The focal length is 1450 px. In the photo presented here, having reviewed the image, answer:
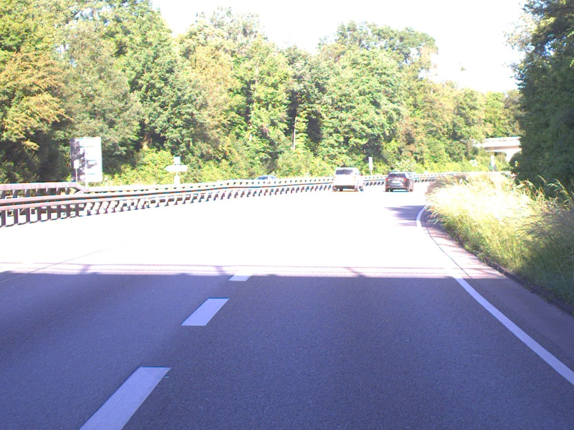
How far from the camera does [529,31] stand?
69.1m

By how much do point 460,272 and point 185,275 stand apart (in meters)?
4.33

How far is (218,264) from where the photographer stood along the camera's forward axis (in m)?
23.4

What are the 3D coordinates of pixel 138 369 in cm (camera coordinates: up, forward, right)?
(-119, 1127, -115)

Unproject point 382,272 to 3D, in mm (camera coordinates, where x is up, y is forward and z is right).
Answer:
(-871, 22183, 1461)

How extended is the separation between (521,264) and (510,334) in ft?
27.8

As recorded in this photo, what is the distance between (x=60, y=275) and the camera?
20.7 metres

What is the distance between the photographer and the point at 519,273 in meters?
21.6

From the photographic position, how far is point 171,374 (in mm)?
10952

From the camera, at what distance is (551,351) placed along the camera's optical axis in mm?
12570

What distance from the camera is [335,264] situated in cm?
2385

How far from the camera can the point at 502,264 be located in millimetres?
24195

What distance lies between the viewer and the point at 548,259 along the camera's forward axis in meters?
19.1

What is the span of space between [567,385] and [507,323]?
4.19 metres

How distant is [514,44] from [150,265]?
52.4 m

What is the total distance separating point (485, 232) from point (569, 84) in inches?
927

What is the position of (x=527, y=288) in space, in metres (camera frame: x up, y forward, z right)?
(-0.97, 19.19, 3.20)
